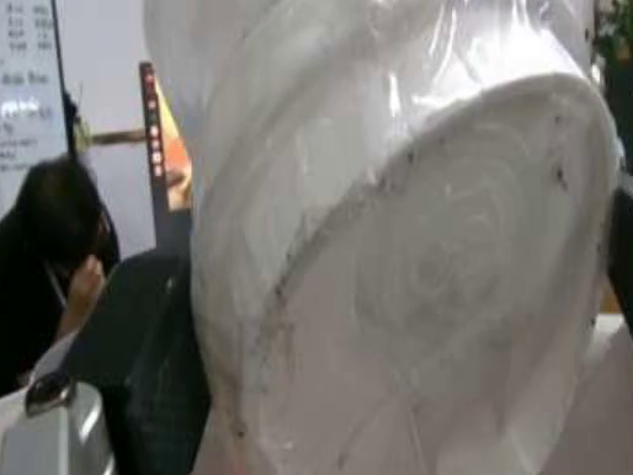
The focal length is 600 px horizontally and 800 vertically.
How far is pixel (163, 132) from me, looking through this camera (centimeters)? Use a full sentence.
The estimated depth of pixel (163, 132) from the camera is 126 cm.

Please tell me the depth of pixel (74, 53) as seen from the camera. (Unit: centimeters) Use a full sentence.
Relative to the camera, pixel (74, 53) sits at a depth of 281 cm.

what depth is pixel (136, 218) at
(Unit: centimeters) Tell me briefly.
Pixel (136, 218) is at a depth of 307 cm.

Give the 3D distance separating pixel (78, 52) and pixel (132, 25). (Unit: centimeters) Tell me briefly.
The straight-line distance between pixel (78, 52) and pixel (132, 25) is 32 cm.

I need to know: is pixel (120, 47) over 580 cm from the camera? Return a boolean.
False

